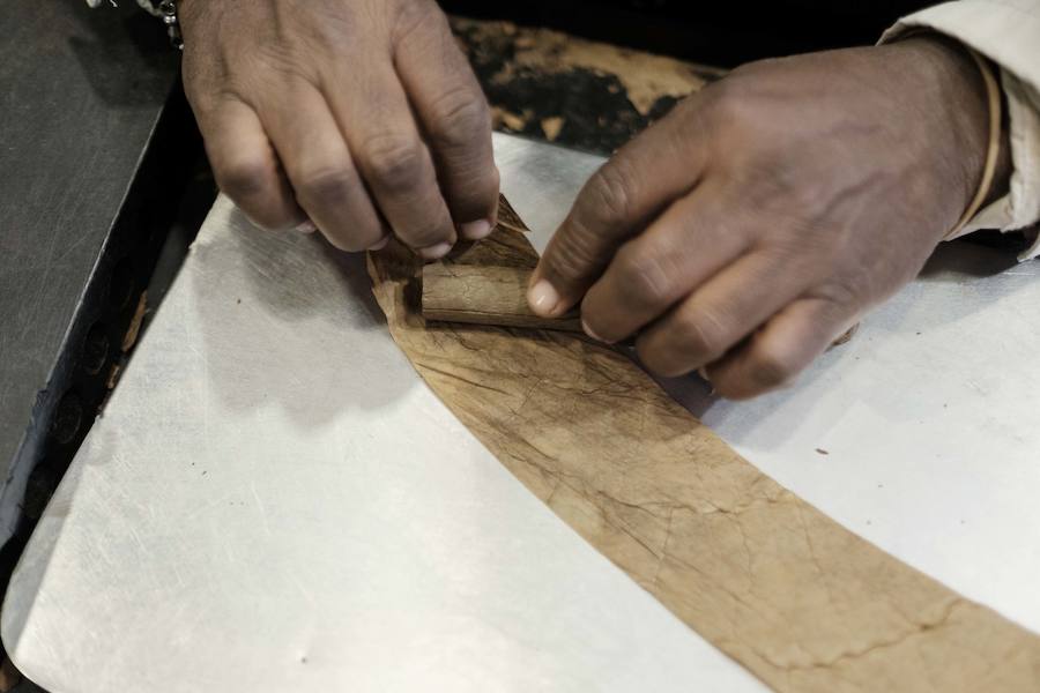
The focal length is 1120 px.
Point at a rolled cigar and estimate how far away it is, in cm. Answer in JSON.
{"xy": [484, 297], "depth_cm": 38.2}
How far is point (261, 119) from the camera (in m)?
0.345
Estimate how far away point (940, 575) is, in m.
0.369
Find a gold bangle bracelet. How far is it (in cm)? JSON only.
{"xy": [992, 143], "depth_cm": 36.0}
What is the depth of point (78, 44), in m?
0.454
